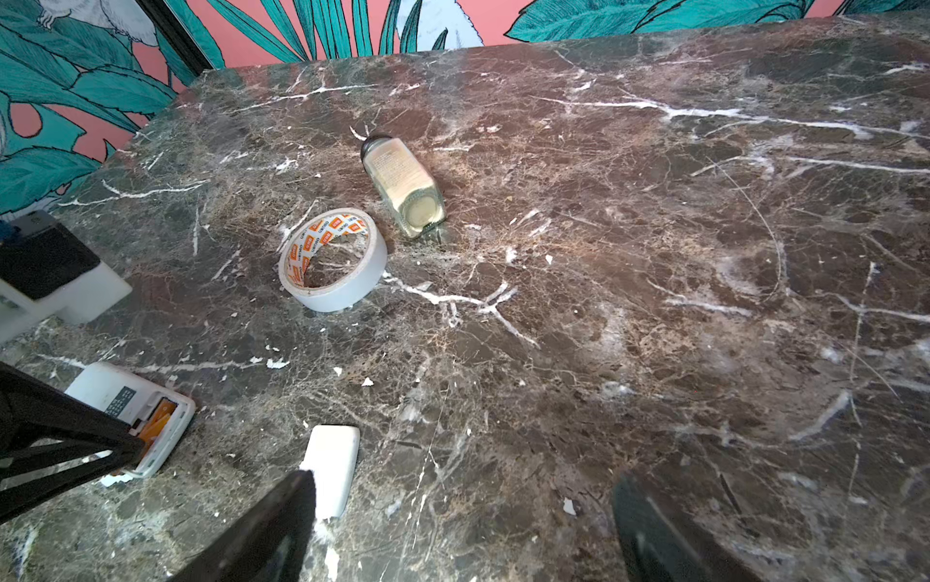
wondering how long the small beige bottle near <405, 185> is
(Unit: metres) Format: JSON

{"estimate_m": 0.104}

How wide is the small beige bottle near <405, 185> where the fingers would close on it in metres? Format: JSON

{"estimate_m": 0.043}

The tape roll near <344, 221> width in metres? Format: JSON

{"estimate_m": 0.086}

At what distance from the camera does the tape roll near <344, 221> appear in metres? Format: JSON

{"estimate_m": 0.309}

